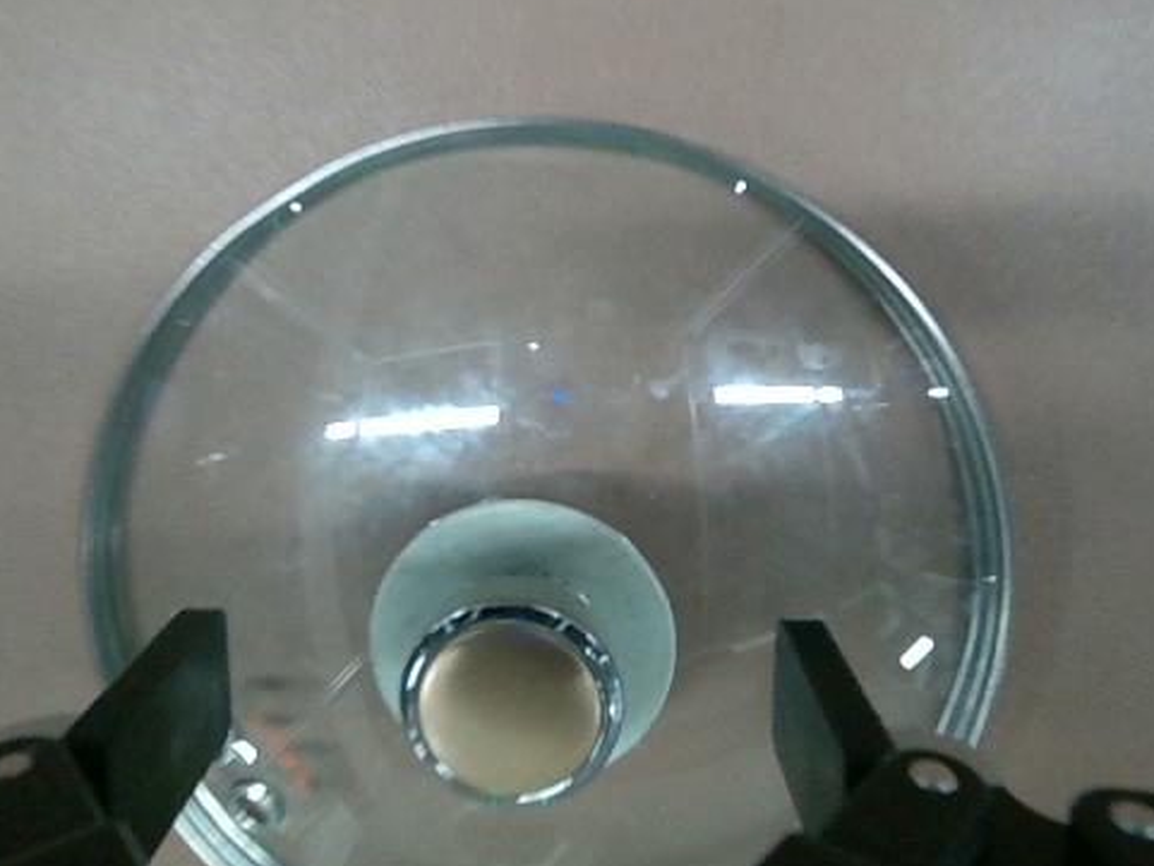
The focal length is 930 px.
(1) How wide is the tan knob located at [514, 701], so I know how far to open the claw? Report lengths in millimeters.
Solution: About 36 mm, judging by the image.
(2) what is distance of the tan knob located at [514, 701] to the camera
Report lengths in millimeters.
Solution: Close to 181 mm.
